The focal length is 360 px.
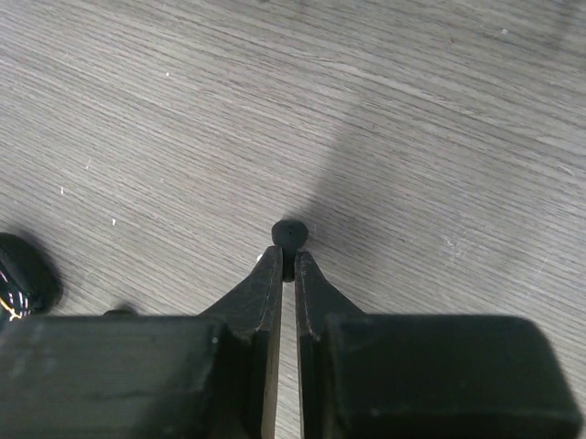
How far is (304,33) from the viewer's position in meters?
0.148

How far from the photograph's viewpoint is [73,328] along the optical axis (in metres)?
0.033

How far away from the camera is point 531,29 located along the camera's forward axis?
0.425 feet

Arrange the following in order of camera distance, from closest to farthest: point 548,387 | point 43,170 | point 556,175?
point 548,387 → point 556,175 → point 43,170

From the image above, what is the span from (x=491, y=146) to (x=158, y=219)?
0.150m

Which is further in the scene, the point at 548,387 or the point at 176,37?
the point at 176,37

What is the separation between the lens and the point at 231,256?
0.169 meters

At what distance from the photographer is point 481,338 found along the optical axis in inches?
1.29

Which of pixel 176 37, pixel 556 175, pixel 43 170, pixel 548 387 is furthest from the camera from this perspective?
pixel 43 170

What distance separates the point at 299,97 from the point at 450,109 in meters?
0.061

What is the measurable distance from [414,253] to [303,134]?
69 mm

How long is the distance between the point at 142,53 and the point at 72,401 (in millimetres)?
174

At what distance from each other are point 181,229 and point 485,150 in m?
0.137

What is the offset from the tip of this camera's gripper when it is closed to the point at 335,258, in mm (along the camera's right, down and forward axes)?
(21, -1, 8)

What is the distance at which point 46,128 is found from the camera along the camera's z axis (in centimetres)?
18.4

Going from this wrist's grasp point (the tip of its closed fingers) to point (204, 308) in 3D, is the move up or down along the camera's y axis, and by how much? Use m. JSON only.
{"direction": "down", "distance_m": 0.026}

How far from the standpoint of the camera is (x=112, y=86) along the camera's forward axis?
0.172 m

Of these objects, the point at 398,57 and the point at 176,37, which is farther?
the point at 176,37

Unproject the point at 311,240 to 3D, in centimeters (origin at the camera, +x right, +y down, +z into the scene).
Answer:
(0.8, 0.9, 15.9)

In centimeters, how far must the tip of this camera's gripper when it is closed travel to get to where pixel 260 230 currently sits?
2.3

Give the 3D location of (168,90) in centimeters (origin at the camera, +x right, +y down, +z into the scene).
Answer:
(-5.9, -6.0, 16.6)

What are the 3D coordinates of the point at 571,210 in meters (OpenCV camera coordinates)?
(0.105, -0.003, 0.134)

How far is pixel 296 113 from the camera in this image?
0.503ft

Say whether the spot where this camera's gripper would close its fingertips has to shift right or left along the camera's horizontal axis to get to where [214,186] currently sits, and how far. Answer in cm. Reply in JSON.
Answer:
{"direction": "left", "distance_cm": 3.4}

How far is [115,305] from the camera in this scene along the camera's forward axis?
0.617ft

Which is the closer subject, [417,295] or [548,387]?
[548,387]

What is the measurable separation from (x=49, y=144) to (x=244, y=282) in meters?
0.149
